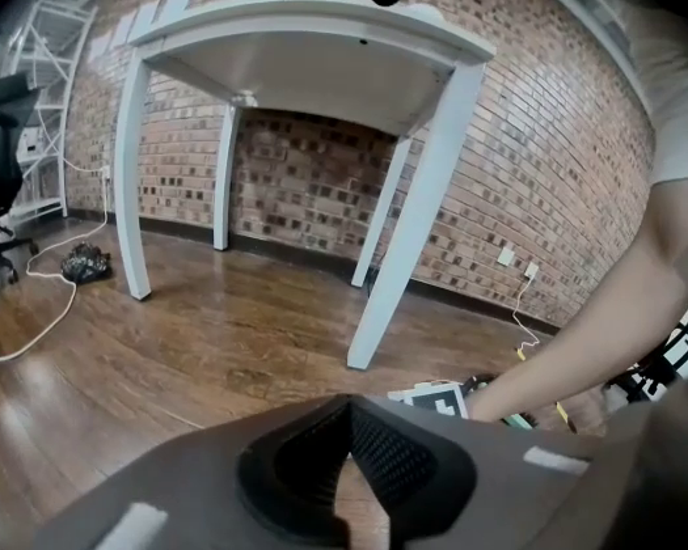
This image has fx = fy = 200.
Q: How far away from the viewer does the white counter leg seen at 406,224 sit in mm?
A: ~344 mm
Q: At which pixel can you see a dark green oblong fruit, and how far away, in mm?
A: Not found
